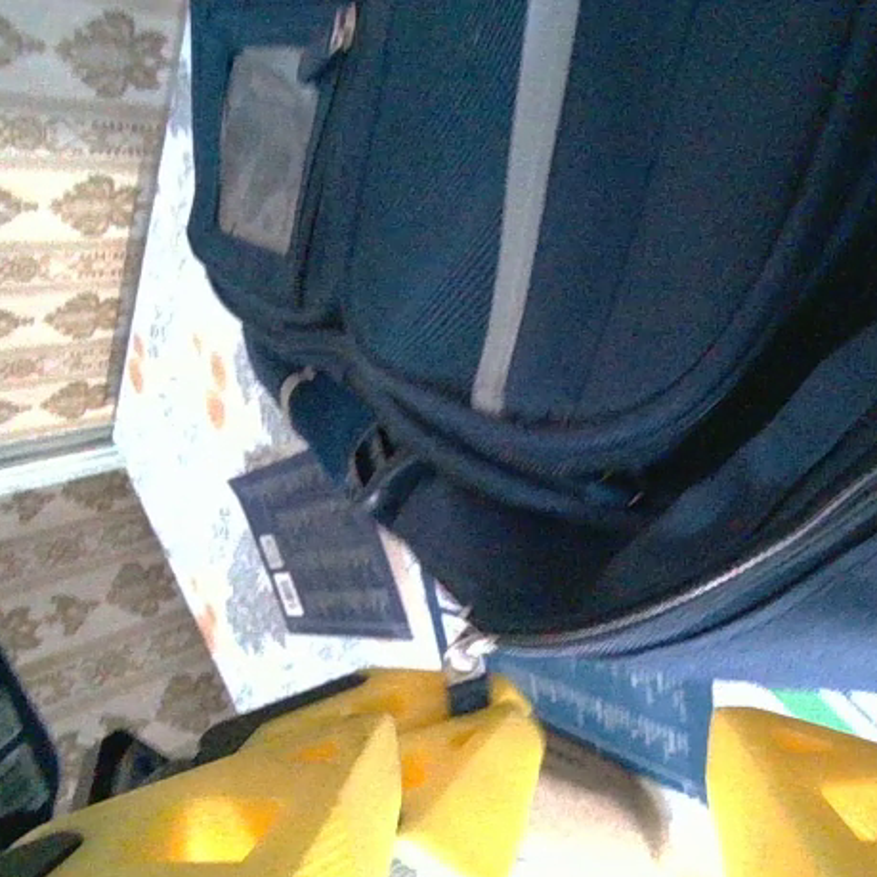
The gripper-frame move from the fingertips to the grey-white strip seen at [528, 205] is zero centimetres left, five centimetres up and eleven centimetres forward.
